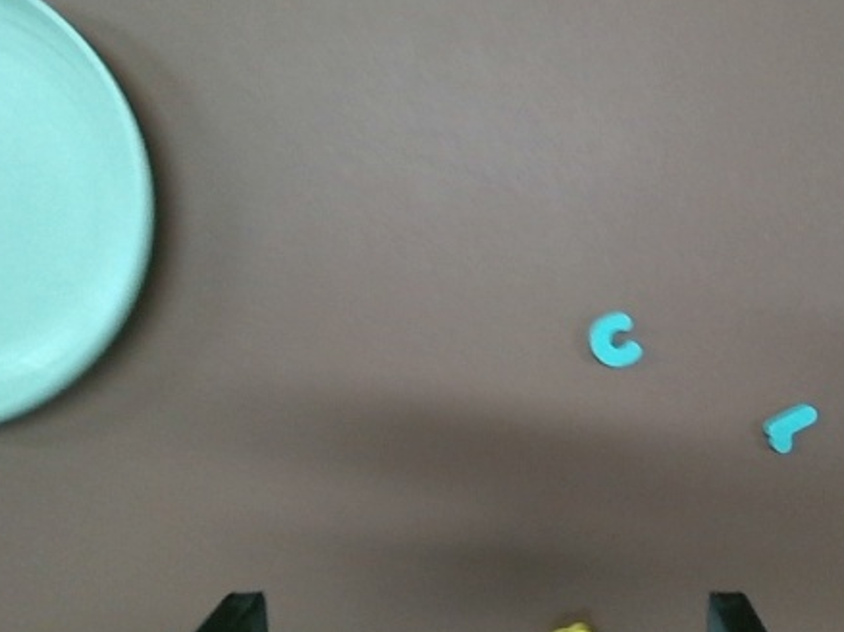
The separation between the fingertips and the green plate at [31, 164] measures 11.6 in.
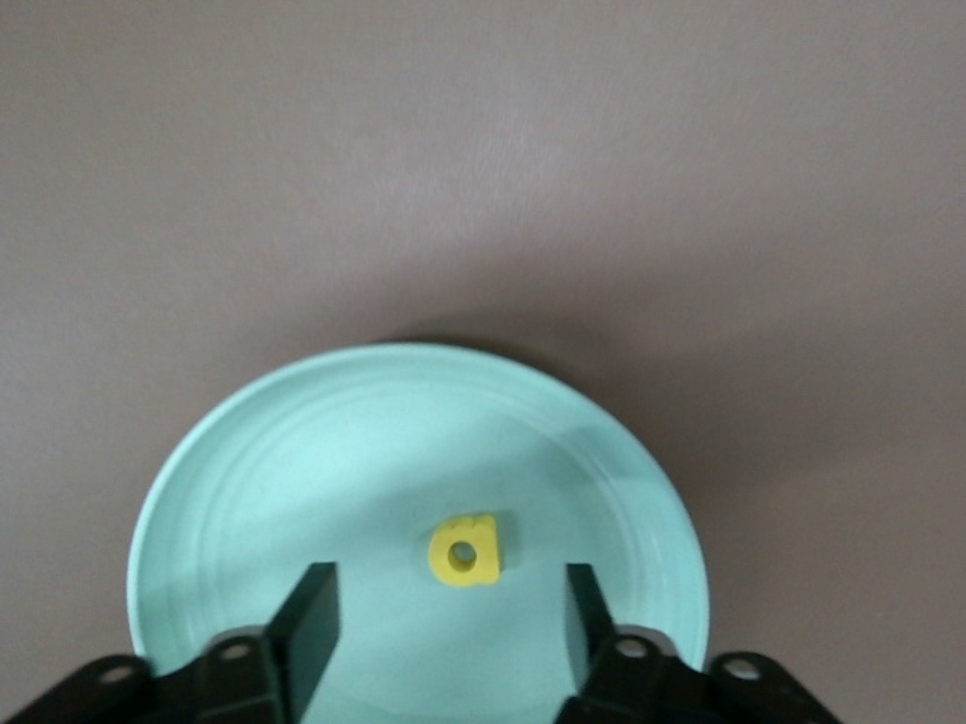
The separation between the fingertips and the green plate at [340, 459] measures 2.7 in.
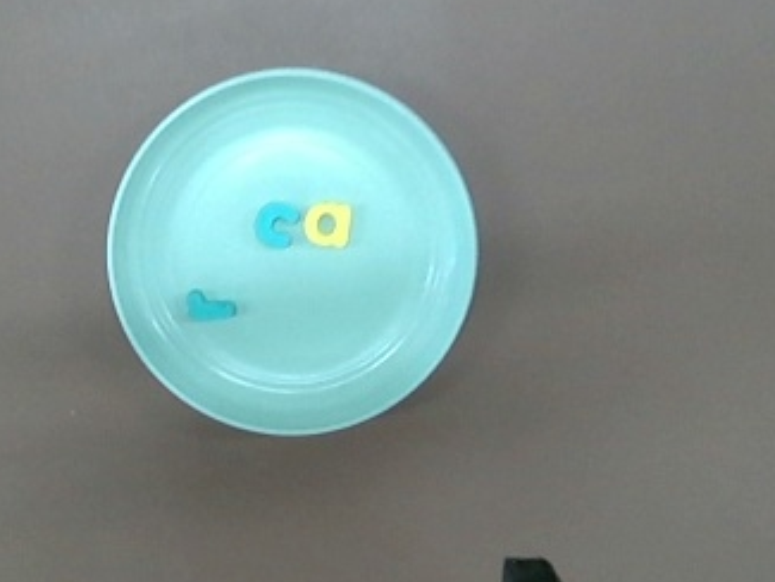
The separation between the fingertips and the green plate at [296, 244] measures 13.9 in.
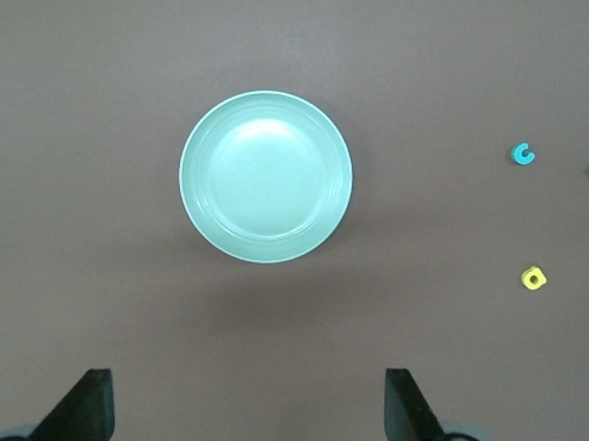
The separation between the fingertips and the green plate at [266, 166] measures 15.6 in.
